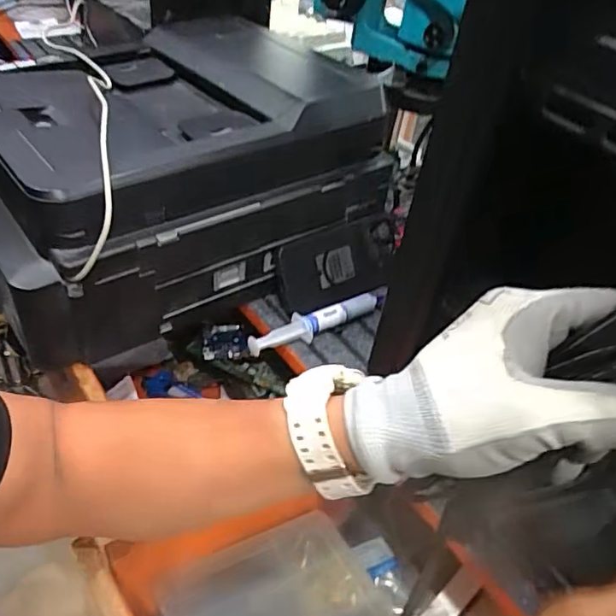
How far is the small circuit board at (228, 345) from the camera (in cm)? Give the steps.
Opposite edges: (201, 347), (249, 347)
Physical size ≈ 5.9 cm
Apparent size = 249 − 201 = 48 px
Focal length ≈ 560 px
Depth = focal length × physical size / apparent size = 560 × 5.9 / 48 = 68.8 cm
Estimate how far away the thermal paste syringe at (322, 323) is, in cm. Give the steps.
Opposite edges: (247, 345), (381, 304)
Physical size ≈ 14.7 cm
Apparent size = √((381 − 247)² + (345 − 304)²) = 140 px
Depth = focal length × physical size / apparent size = 560 × 14.7 / 140 = 58.8 cm
